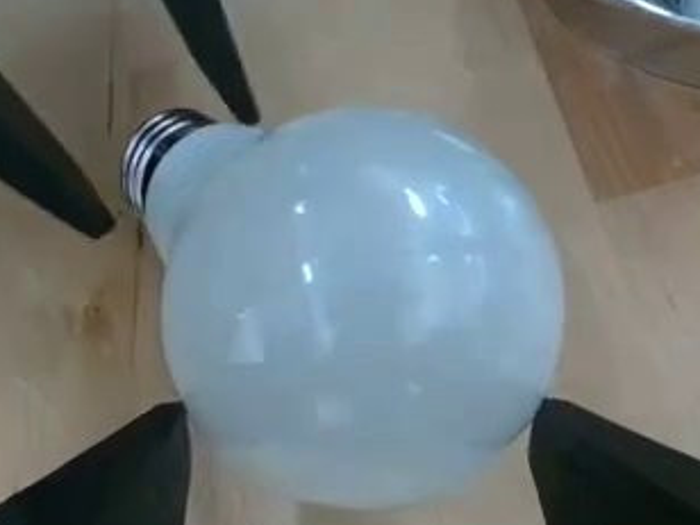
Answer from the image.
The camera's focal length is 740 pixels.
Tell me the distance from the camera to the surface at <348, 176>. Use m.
~0.104 m

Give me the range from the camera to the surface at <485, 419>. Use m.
~0.099 m

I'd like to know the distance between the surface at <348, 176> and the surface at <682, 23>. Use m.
~0.087 m

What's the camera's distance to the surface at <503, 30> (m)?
~0.171 m

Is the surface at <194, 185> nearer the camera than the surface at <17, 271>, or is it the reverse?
The surface at <194, 185>

